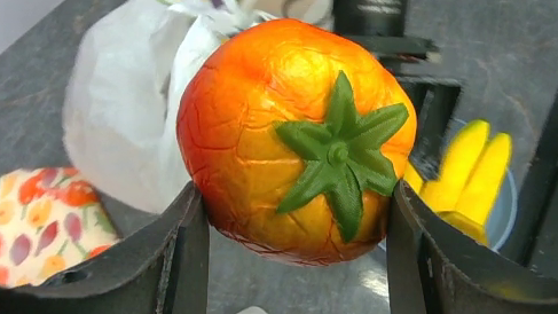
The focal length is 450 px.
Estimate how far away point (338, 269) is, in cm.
50.5
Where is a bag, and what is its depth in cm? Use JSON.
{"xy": [139, 57], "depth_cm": 41.2}
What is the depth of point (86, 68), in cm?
43.4
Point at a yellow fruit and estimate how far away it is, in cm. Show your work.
Pixel: (478, 198)
Endpoints: (472, 172), (501, 184)
Size in the image = √((501 − 472)² + (184 − 172)²) = 31 px
Actual size ≈ 3.6 cm
Depth = focal length × actual size / size in the image = 450 × 3.6 / 31 = 52.3 cm
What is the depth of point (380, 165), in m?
0.129
